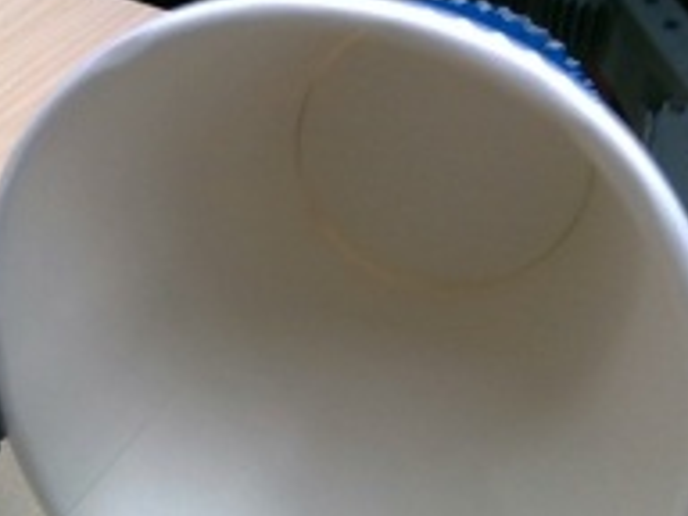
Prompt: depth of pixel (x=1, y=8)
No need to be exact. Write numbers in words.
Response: four hundred fifty-six millimetres

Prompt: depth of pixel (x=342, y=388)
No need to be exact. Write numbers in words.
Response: one hundred seventeen millimetres

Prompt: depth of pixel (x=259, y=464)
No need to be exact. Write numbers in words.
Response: one hundred two millimetres

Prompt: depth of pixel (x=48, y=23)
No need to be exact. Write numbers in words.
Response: four hundred fifty-eight millimetres

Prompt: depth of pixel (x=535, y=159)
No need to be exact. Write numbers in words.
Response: one hundred nineteen millimetres

